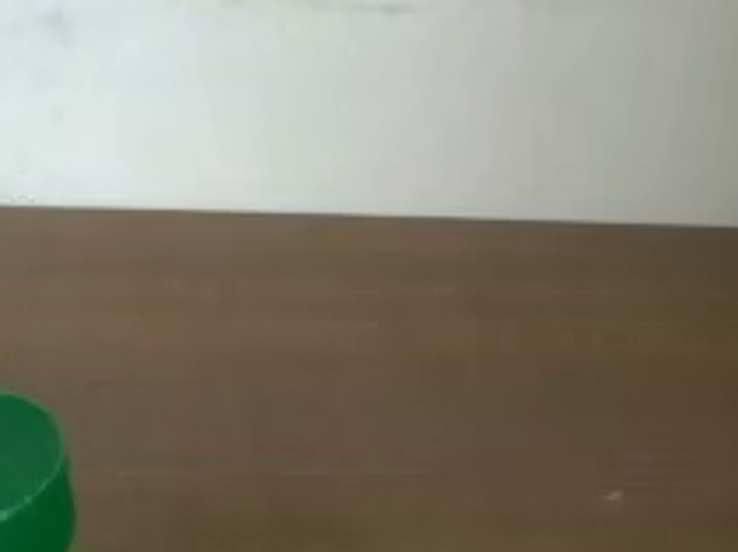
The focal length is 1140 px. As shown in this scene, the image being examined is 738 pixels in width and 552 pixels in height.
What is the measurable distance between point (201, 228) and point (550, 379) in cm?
21.9

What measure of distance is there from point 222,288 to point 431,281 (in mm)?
105

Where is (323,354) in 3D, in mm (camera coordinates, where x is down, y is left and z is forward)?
(35, 20, 498)

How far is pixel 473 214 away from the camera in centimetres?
65.2

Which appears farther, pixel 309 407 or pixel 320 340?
pixel 320 340

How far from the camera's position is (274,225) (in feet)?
2.049

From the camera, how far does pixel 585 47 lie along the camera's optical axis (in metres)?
0.616

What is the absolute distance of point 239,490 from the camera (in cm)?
40.5

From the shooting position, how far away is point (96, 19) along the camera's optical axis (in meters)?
0.587

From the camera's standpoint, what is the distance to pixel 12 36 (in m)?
0.586

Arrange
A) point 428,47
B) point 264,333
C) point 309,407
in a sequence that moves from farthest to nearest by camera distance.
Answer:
point 428,47, point 264,333, point 309,407

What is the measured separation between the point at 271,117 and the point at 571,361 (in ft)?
0.714

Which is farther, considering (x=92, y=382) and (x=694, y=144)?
(x=694, y=144)

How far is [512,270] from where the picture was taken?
594 mm

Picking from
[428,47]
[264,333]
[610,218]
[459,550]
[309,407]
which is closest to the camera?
[459,550]

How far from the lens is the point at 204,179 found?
62.9 cm

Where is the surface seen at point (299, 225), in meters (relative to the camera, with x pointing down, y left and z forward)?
(-0.027, 0.038, 0.627)

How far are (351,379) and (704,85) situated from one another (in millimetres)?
287

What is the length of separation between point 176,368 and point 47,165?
19.2 centimetres

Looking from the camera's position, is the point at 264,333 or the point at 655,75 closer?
the point at 264,333

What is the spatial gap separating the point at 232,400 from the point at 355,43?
23.0 cm

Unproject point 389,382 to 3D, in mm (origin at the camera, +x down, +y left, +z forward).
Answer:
(45, -9, 480)

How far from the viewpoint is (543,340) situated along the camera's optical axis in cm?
52.6
